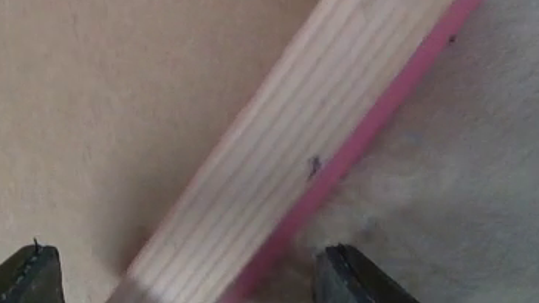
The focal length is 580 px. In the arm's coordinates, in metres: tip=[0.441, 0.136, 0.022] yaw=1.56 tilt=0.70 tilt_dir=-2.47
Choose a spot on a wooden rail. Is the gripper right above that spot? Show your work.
Wooden rail: at (275, 155)
Spot straight below the gripper: (196, 276)
Gap right in the picture ≈ 0.014 m
Gap up in the picture ≈ 0.020 m
Picture right, in the arm's axes = (cos(yaw), sin(yaw)) = (cos(1.56), sin(1.56)) = (0.011, 1.000)
Picture up, in the arm's axes = (-sin(yaw), cos(yaw)) = (-1.000, 0.011)
Move = gap right × picture right + gap up × picture up = 0.014 × (0.011, 1.000) + 0.020 × (-1.000, 0.011) = (-0.020, 0.014) m
New position = tip + move = (0.441, 0.136) + (-0.020, 0.014) = (0.421, 0.150) m
Length of the move = √((-0.020)² + 0.014²) = 0.024 m
Lined up (within 0.02 m)? 0.024 ≥ 0.02, so no
